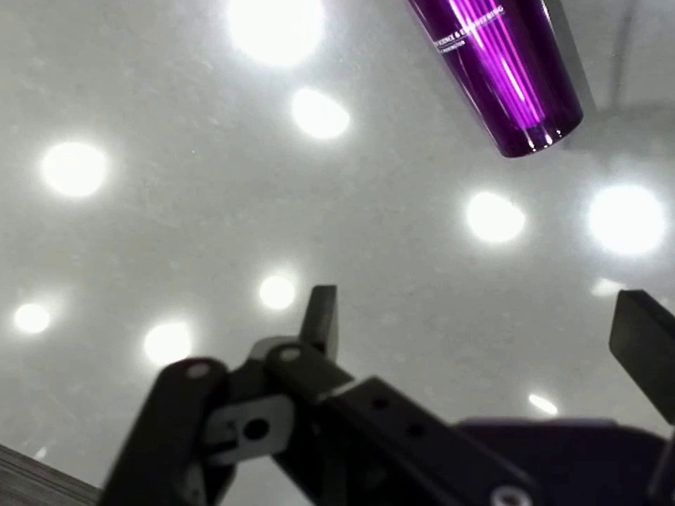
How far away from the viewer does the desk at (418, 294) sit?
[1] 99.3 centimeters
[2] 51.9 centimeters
2
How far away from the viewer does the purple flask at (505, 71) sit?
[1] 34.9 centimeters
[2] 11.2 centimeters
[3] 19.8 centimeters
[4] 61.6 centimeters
1
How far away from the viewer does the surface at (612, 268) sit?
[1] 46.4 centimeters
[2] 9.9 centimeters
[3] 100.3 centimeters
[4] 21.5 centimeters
1
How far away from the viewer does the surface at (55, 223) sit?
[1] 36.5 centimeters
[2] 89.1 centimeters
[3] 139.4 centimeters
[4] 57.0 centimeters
4
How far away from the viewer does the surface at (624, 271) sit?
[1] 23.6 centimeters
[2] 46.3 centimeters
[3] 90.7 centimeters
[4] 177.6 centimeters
2
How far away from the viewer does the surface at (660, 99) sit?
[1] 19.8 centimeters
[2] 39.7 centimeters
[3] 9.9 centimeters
2
